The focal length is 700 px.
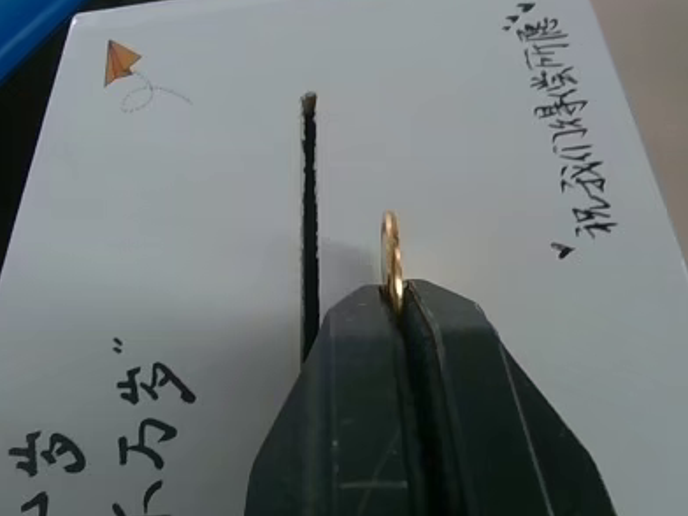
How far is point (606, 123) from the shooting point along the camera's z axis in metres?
0.128

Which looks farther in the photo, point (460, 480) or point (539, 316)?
point (539, 316)

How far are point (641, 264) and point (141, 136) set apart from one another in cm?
9.7

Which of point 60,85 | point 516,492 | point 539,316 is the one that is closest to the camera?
point 516,492

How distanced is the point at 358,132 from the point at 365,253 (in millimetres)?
27

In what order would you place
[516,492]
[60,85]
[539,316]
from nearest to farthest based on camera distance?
[516,492], [539,316], [60,85]

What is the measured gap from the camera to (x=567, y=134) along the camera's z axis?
12.7cm

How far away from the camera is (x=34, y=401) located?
0.356 feet

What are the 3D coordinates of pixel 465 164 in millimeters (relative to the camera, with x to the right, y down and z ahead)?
(22, -17, 126)

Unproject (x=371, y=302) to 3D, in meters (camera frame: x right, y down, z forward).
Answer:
(0.003, 0.006, 0.091)

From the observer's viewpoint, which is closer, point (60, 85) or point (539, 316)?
point (539, 316)

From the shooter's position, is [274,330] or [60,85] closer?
[274,330]

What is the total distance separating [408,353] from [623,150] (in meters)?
0.069

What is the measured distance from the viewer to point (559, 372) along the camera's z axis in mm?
105

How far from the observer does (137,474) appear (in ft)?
0.327

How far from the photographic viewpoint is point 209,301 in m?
0.115

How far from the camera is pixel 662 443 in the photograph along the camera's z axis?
98mm

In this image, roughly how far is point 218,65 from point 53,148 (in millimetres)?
38

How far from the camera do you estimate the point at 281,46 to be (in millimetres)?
147

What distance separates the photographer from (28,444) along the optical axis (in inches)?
4.12

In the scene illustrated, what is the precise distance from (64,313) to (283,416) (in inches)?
2.53

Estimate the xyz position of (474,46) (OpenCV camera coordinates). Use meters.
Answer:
(0.027, -0.043, 0.141)

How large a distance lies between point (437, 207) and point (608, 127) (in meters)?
0.036
